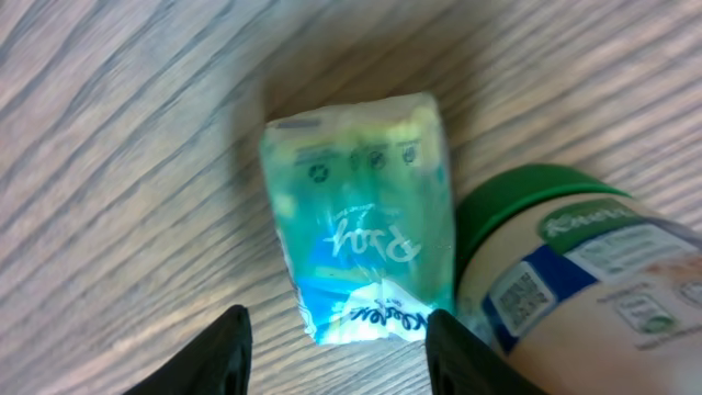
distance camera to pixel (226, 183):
0.12 m.
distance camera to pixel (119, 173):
0.12 m.
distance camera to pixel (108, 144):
0.11 m.
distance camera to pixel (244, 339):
0.09 m.
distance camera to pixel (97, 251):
0.13 m.
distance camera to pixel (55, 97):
0.11 m.
